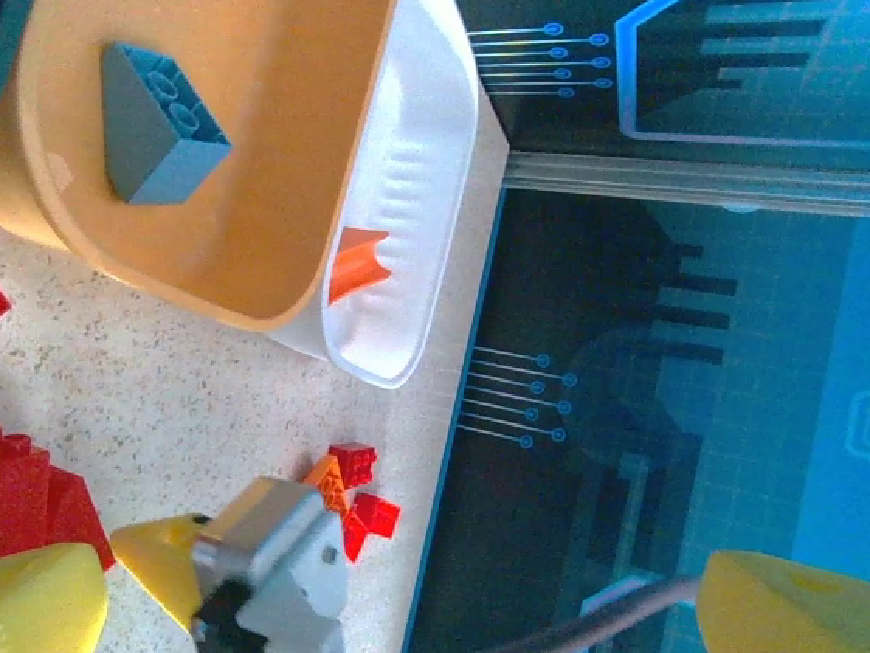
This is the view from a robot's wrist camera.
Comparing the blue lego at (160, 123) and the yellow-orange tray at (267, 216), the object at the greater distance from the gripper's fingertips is the yellow-orange tray.
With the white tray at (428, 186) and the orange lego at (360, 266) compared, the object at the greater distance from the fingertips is the white tray.
